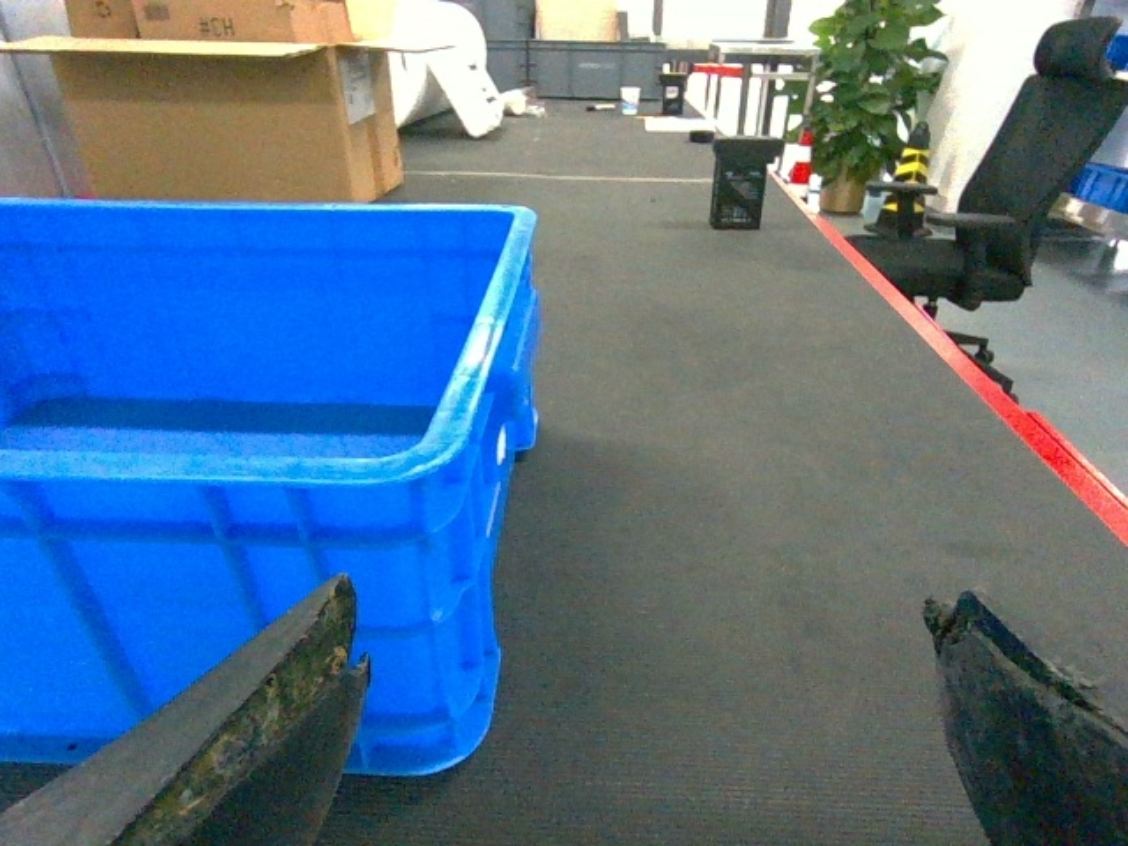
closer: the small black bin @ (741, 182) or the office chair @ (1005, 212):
the small black bin
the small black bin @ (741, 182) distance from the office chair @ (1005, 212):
5 ft
